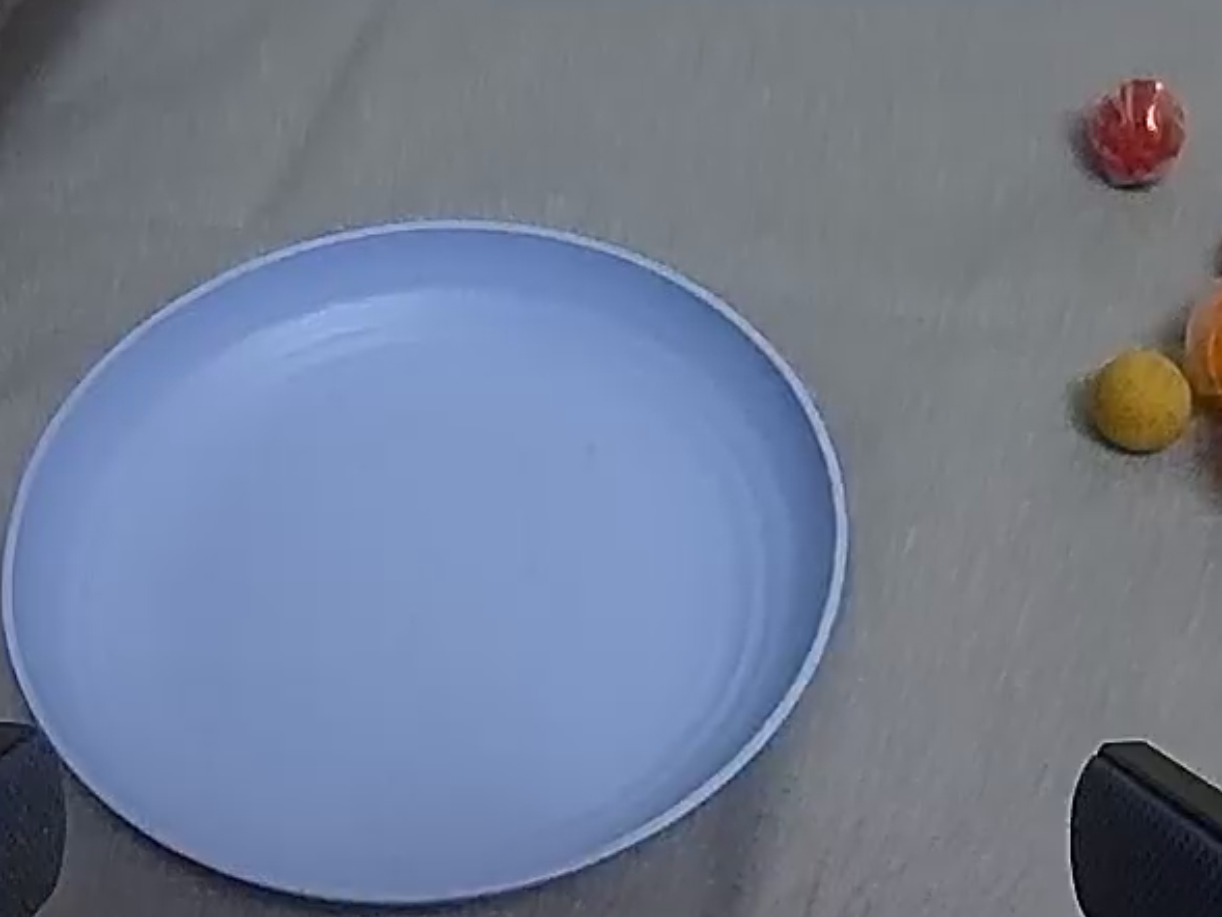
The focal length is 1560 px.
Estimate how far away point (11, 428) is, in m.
0.416
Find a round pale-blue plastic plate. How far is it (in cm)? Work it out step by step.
Position in the image: (88, 530)
Opposite edges: (3, 565), (847, 565)
Size in pixels = 847 - 3 = 844 px
Physical size: about 20.0 cm
Depth = focal length * physical size / size in pixels = 1560 * 20.0 / 844 = 37.0 cm
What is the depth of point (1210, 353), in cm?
39.1
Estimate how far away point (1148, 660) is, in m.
0.350
